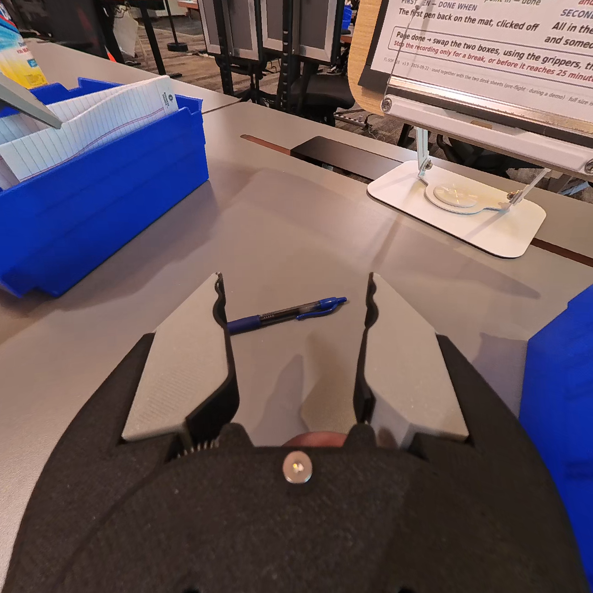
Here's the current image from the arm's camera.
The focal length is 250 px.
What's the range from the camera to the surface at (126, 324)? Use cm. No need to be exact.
Approx. 23 cm.
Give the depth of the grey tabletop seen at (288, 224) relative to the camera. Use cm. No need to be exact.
Approx. 33 cm.
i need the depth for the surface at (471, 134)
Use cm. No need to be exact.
Approx. 24 cm.
